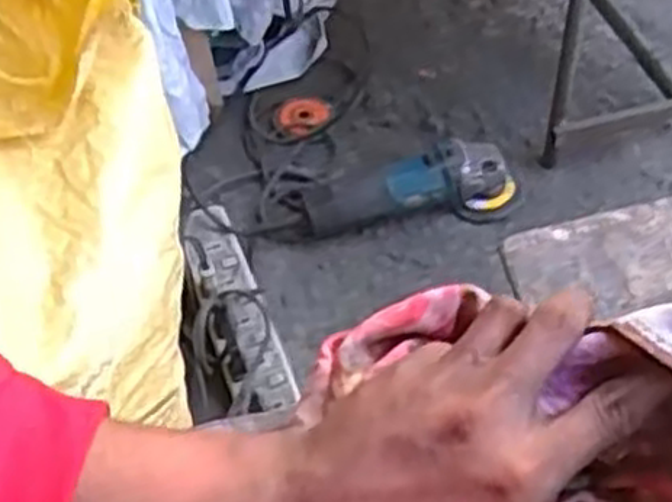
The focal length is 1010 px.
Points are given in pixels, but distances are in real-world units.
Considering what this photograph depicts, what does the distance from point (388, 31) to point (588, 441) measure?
3.959ft

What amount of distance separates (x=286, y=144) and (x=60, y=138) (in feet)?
1.115

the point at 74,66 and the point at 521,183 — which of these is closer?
the point at 74,66

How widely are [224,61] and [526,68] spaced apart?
41.6 centimetres

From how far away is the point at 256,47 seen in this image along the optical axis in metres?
1.375

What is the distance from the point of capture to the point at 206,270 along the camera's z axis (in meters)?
1.129

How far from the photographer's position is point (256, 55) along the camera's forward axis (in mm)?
1384

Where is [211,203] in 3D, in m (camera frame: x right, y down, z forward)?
(-0.151, -0.058, 1.247)

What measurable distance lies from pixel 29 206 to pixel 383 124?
20.35 inches

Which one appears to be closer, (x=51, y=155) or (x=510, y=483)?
(x=510, y=483)

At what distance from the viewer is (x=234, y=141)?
1.329 m

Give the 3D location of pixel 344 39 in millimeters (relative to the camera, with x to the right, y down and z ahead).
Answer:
(12, -307, 1463)

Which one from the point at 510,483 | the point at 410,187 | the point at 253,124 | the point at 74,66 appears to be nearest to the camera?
the point at 510,483

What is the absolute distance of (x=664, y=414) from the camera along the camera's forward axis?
35.2cm

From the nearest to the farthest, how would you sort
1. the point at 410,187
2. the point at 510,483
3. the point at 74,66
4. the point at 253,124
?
the point at 510,483 → the point at 74,66 → the point at 410,187 → the point at 253,124

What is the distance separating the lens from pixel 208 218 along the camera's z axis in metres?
1.208

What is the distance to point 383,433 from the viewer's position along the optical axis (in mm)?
335

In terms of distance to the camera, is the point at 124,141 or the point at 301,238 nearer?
the point at 124,141

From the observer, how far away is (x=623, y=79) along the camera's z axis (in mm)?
1352

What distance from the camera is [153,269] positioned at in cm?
99.1

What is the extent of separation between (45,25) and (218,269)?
31.4cm

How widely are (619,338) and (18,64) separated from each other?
34.34 inches

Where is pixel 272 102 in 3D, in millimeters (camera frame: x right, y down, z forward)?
(-86, -201, 1370)
